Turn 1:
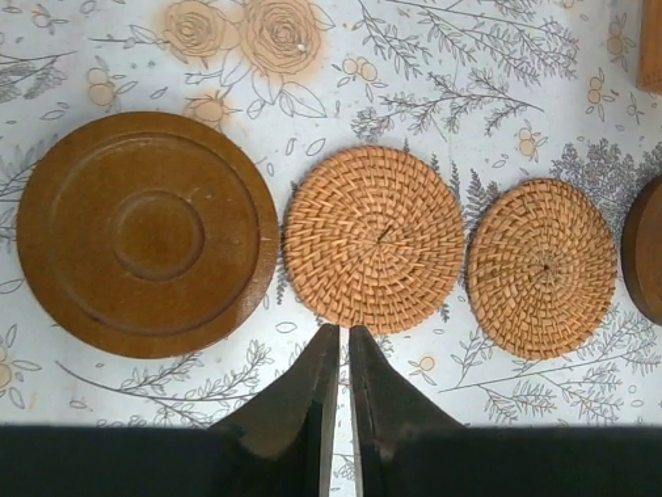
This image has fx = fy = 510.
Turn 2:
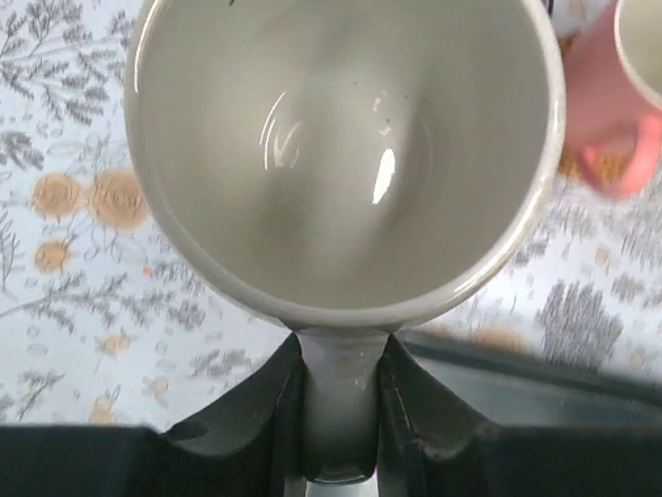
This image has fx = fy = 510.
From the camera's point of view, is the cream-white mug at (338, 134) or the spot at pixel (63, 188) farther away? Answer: Farther: the spot at pixel (63, 188)
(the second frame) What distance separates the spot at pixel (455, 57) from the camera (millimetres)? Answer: Depth: 119 mm.
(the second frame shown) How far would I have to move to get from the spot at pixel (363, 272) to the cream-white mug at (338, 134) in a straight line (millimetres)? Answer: Approximately 39 mm.
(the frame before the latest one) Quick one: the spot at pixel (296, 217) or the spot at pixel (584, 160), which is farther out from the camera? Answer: It would be the spot at pixel (584, 160).
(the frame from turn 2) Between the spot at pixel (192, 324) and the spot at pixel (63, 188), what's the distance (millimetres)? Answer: Estimated: 119 mm.
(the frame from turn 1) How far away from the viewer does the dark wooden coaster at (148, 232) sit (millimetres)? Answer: It's about 232 mm away.
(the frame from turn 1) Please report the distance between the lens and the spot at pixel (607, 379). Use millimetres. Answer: About 317 mm from the camera.
